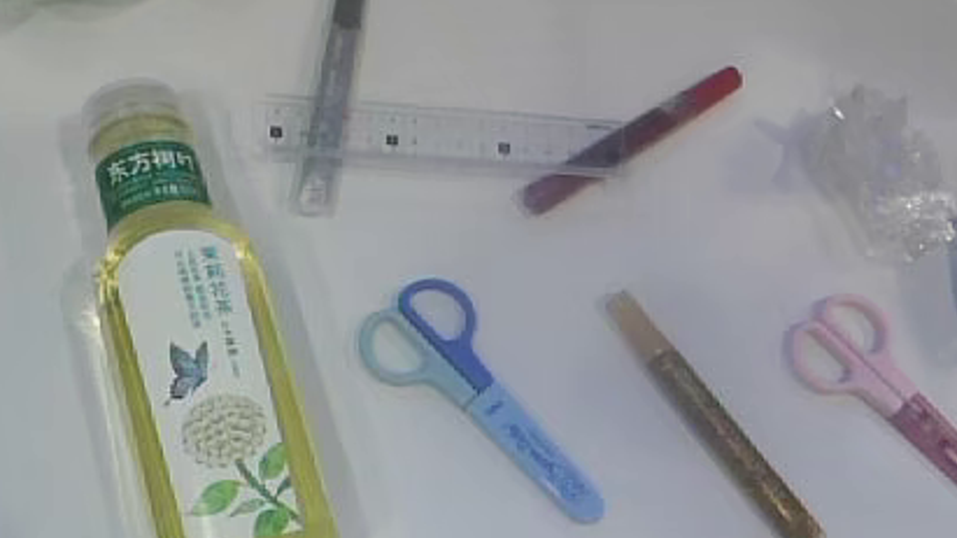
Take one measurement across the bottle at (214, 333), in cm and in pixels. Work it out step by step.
True size ≈ 5.8 cm
Opposite edges: (112, 363), (273, 317)
Size in the image = √((273 − 112)² + (363 − 317)²) = 167 px
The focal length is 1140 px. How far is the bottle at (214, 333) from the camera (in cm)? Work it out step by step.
Depth = focal length × true size ÷ size in the image = 1140 × 5.8 ÷ 167 = 39.6 cm
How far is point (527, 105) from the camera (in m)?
0.529
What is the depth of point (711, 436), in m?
0.472
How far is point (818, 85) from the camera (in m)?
0.559
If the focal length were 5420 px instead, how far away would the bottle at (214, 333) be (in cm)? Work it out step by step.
Depth = focal length × true size ÷ size in the image = 5420 × 5.8 ÷ 167 = 188.2 cm
